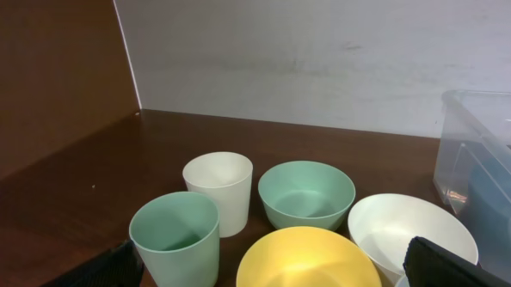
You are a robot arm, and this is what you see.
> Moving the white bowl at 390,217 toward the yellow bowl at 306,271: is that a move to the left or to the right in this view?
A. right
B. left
B.
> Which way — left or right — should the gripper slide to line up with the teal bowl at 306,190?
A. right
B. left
A.
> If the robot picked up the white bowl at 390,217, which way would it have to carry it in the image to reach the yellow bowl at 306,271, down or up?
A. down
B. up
A.
